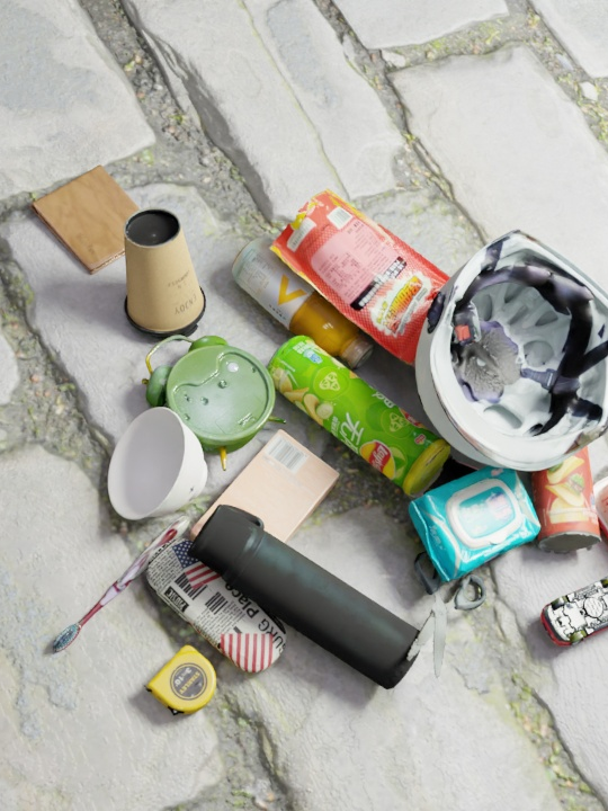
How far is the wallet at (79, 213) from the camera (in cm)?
122.2
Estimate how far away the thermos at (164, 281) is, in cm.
114.1
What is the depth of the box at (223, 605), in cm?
103.6
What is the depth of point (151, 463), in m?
1.034
